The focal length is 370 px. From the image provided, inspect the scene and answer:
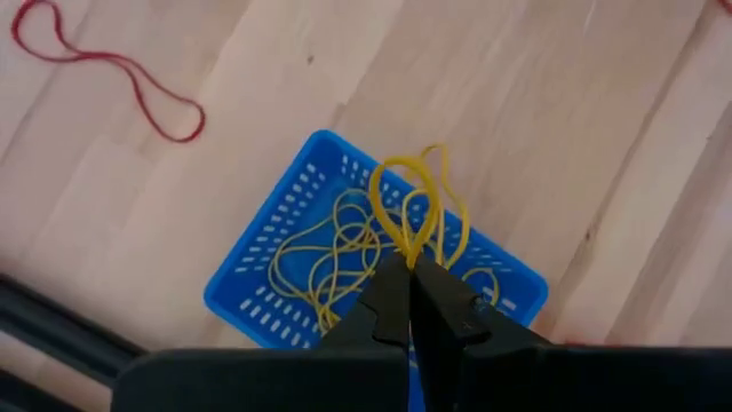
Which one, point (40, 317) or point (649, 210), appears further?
point (649, 210)

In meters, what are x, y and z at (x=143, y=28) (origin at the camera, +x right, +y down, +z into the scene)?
(-0.154, -0.124, 0.250)

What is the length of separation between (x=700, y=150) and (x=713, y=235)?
6.1cm

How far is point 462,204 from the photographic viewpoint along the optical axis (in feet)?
0.83

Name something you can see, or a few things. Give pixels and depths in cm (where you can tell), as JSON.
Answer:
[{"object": "yellow band", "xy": [414, 206]}, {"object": "blue basket", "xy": [257, 275], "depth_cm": 23.3}]

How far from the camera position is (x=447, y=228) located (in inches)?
8.11

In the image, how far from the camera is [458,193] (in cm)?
25.5

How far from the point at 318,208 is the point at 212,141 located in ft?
0.28

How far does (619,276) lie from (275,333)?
23.4cm

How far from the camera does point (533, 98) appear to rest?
0.26 meters

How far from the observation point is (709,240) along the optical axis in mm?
260

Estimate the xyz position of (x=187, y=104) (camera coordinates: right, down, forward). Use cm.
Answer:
(-12.4, -7.1, 25.0)

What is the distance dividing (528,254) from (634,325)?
0.09 meters

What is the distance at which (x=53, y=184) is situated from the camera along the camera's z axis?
24.6cm

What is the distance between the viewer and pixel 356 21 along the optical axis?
255mm

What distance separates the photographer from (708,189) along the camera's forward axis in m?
0.26
